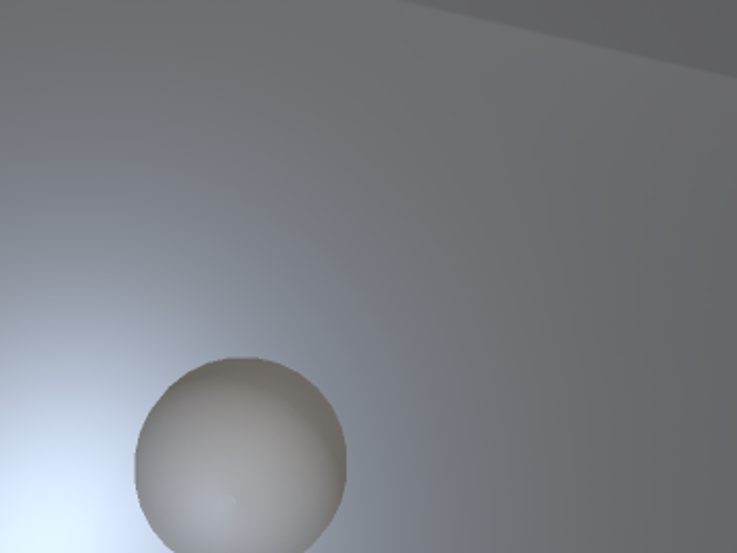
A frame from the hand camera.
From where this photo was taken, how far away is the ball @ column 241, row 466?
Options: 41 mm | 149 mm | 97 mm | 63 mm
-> 149 mm
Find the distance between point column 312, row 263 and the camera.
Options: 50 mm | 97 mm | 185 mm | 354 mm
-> 185 mm
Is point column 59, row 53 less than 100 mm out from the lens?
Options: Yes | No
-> No
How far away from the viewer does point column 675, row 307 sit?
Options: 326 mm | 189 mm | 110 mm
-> 189 mm
